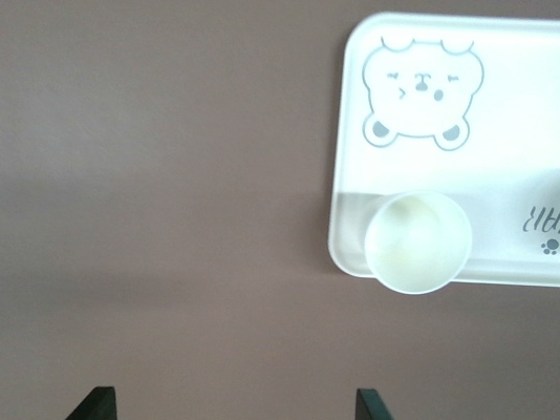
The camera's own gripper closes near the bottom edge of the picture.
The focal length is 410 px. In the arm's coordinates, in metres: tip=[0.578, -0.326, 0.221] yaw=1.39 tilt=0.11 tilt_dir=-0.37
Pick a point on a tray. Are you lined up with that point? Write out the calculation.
Tray: at (510, 135)
Going straight down, the gripper lands at: (255, 275)
Gap right in the picture ≈ 0.228 m
Gap up in the picture ≈ 0.123 m
Picture right, in the arm's axes = (cos(yaw), sin(yaw)) = (cos(1.39), sin(1.39)) = (0.180, 0.984)
Picture up, in the arm's axes = (-sin(yaw), cos(yaw)) = (-0.984, 0.180)
Move = gap right × picture right + gap up × picture up = 0.228 × (0.180, 0.984) + 0.123 × (-0.984, 0.180) = (-0.080, 0.246) m
New position = tip + move = (0.578, -0.326) + (-0.080, 0.246) = (0.498, -0.080) m
Distance to move = √((-0.080)² + 0.246²) = 0.259 m
Lined up (within 0.02 m)? 0.259 ≥ 0.02, so no
